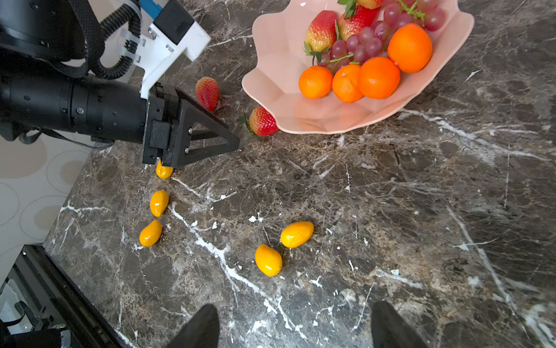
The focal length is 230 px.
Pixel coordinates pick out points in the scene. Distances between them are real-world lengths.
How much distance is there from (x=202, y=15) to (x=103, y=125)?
42.9 cm

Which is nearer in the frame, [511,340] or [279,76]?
[511,340]

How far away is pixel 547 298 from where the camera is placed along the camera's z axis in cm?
16.1

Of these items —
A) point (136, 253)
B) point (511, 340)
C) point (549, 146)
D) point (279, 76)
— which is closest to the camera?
point (511, 340)

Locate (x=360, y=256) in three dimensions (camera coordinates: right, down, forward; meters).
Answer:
(0.086, 0.080, 0.234)

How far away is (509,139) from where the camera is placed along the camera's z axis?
0.205 m

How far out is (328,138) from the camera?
0.297 metres

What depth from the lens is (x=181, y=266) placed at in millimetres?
342

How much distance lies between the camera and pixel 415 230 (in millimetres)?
217

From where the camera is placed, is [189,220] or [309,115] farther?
[189,220]

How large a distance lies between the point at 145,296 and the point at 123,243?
0.359ft

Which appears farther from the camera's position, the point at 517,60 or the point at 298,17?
the point at 298,17

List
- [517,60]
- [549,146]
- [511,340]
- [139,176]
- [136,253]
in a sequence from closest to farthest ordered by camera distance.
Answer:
1. [511,340]
2. [549,146]
3. [517,60]
4. [136,253]
5. [139,176]

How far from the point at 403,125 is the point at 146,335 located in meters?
0.423

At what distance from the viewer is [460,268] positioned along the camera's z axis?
0.192 meters

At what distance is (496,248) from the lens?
0.604ft

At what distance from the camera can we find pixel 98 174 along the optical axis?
0.534 meters

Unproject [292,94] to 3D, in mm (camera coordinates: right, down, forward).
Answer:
(22, -101, 320)

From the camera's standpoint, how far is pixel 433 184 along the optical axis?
222 mm

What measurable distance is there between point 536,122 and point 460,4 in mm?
164

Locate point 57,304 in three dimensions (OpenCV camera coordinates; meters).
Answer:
(-0.390, 0.217, 0.441)

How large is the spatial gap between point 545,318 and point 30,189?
0.866 m

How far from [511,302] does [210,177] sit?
0.366 metres
